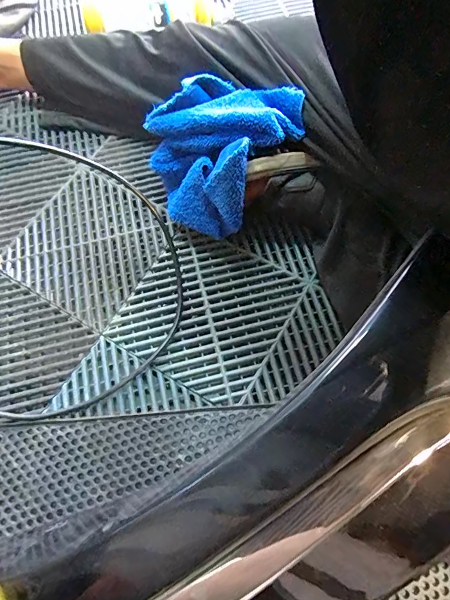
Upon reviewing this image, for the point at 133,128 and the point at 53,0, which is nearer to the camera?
the point at 133,128

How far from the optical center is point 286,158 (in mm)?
449

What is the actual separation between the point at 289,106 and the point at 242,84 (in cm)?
6.8

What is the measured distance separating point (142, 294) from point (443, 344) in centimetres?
35.1

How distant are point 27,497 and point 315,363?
1.165 feet

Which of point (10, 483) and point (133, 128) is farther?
point (133, 128)

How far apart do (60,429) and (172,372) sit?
142 mm

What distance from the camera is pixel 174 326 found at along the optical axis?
46.8cm

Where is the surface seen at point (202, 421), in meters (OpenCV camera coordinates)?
(-0.026, 0.138, 0.418)

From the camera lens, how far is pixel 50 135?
1.972ft

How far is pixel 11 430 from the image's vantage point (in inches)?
16.79

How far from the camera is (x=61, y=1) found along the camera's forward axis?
2.410 ft

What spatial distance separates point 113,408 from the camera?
17.41 inches

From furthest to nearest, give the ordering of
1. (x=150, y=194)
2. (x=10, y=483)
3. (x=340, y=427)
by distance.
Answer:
(x=150, y=194), (x=10, y=483), (x=340, y=427)

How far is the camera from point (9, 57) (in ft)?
1.942

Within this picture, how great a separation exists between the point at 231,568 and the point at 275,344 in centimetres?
24.5

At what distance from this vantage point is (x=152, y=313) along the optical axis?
48.5cm

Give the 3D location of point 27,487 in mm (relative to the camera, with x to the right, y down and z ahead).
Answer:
(-215, 205, 401)

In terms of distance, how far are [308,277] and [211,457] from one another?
0.257 meters

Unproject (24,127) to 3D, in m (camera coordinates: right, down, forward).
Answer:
(-0.333, -0.287, 0.611)

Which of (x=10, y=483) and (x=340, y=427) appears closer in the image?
(x=340, y=427)

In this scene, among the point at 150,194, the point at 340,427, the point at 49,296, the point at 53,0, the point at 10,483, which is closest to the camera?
the point at 340,427

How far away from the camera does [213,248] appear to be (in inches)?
20.29
